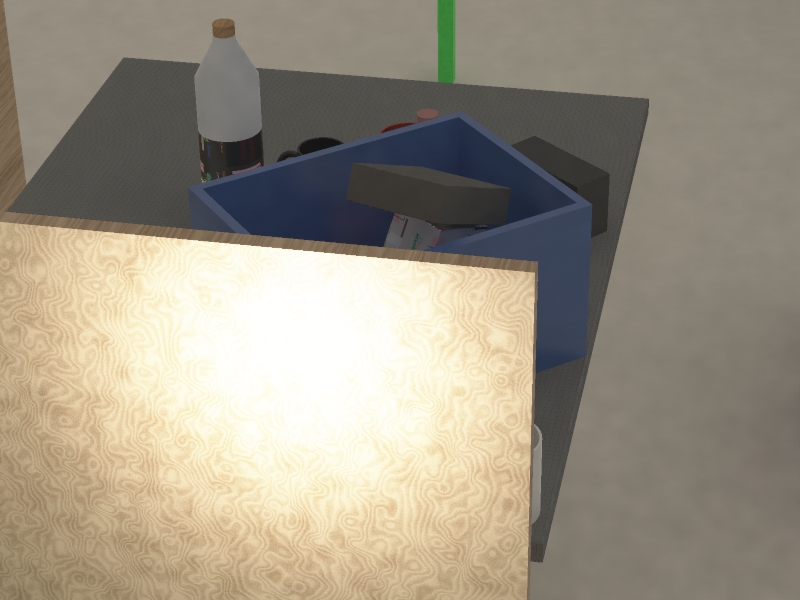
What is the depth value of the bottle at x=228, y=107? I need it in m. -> 2.75 m.
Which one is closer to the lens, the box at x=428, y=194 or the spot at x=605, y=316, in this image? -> Closer: the box at x=428, y=194
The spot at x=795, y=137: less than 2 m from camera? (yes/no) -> No
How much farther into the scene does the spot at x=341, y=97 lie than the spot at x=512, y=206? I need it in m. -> Approximately 0.61 m.
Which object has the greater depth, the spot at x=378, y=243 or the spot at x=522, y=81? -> The spot at x=522, y=81 is the more distant one.
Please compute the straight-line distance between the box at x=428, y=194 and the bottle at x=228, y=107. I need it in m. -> Roughly 0.44 m.
